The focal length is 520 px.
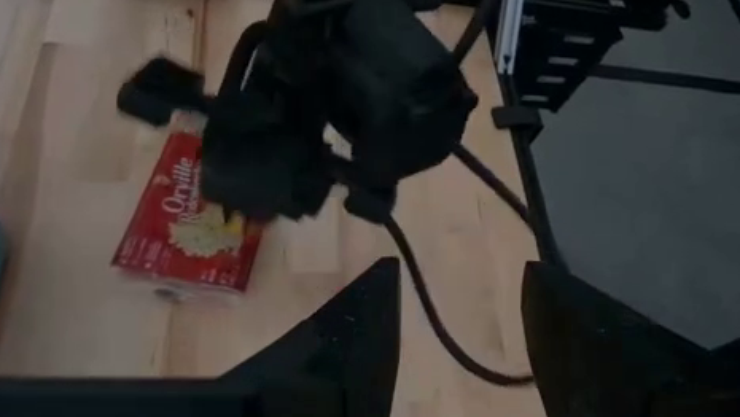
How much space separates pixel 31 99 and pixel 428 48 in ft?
1.385

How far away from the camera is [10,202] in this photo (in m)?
0.445

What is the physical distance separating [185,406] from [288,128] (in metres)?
0.270

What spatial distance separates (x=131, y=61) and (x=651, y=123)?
6.212 ft

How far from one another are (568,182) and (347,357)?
5.710 ft

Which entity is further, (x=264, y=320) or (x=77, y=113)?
(x=77, y=113)

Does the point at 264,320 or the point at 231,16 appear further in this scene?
the point at 231,16

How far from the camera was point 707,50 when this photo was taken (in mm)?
2168

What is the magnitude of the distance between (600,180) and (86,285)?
1.632m

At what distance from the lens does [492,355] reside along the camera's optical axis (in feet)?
1.493

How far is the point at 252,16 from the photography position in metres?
0.584

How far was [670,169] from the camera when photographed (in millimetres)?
1781

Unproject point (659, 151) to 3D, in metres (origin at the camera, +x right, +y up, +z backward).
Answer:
(1.079, 0.210, -1.810)

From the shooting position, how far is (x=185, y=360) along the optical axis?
1.351 feet

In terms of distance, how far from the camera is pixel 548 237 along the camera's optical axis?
519 millimetres

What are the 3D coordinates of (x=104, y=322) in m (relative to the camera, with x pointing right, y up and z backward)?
(-0.201, -0.086, -0.415)

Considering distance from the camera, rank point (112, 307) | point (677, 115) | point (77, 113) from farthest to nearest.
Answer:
point (677, 115)
point (77, 113)
point (112, 307)

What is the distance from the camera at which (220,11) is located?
1.900ft

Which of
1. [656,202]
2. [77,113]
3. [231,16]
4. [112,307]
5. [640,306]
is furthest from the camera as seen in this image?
[656,202]

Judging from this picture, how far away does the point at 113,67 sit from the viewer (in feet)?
1.709

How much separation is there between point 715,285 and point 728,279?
6.5 centimetres

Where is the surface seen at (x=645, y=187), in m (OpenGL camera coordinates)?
(0.968, 0.075, -1.718)

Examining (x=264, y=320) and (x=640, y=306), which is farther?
(x=640, y=306)
